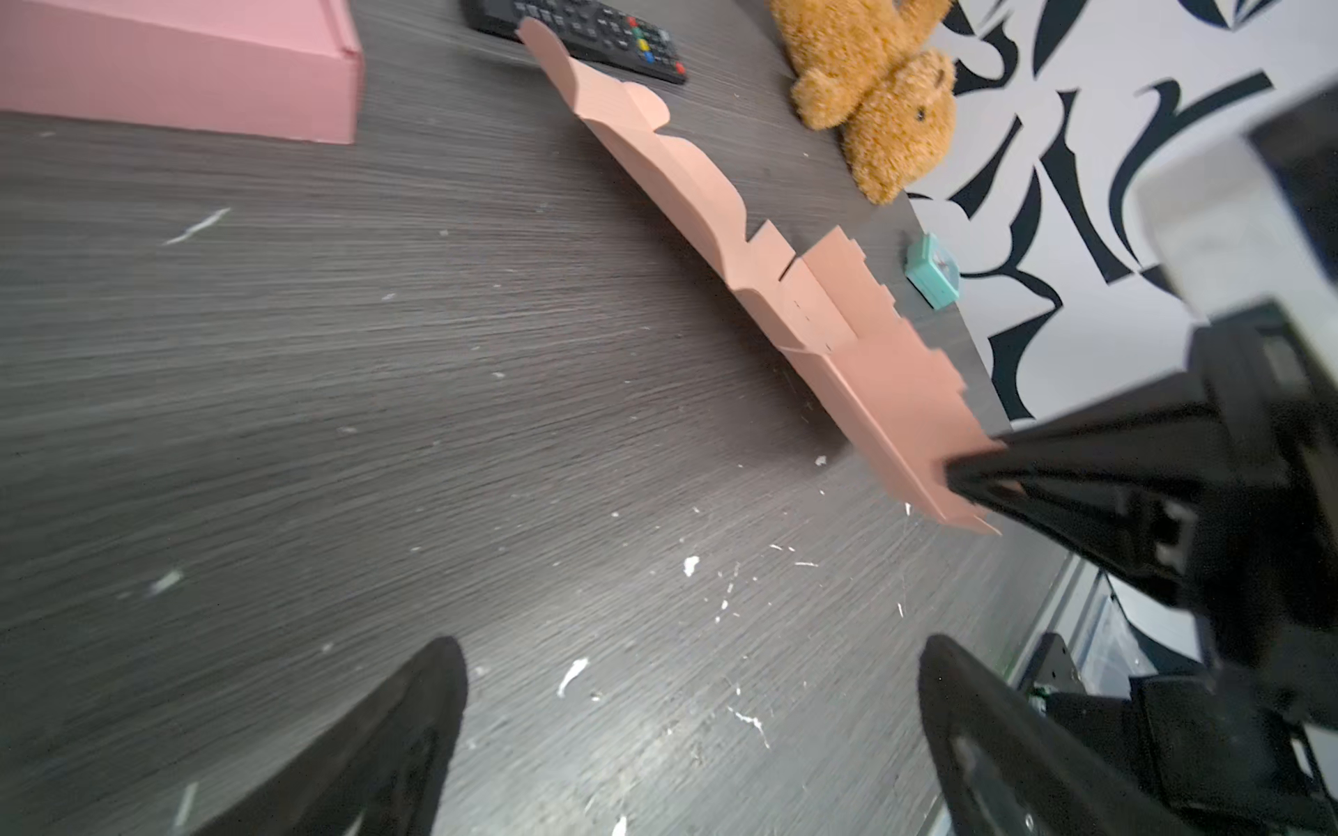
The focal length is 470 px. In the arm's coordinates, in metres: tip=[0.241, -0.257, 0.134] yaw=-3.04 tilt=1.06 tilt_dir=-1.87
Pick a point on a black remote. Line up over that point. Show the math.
Black remote: at (606, 36)
Going straight down, the gripper lands at: (501, 661)
Gap right in the image: about 0.002 m
Gap up in the image: about 0.359 m
Image right, in the arm's axes = (cos(yaw), sin(yaw)) = (cos(-3.04), sin(-3.04)) = (-0.995, -0.101)
Image up, in the arm's axes = (-sin(yaw), cos(yaw)) = (0.101, -0.995)
Move = gap right * image right + gap up * image up = 0.002 * (-0.995, -0.101) + 0.359 * (0.101, -0.995) = (0.034, -0.357) m
New position = tip + move = (0.241, -0.257) + (0.034, -0.357) = (0.275, -0.614) m
Length of the move = sqrt(0.034^2 + (-0.357)^2) = 0.359 m
Already lined up (within 0.02 m)? 0.359 >= 0.02, so no
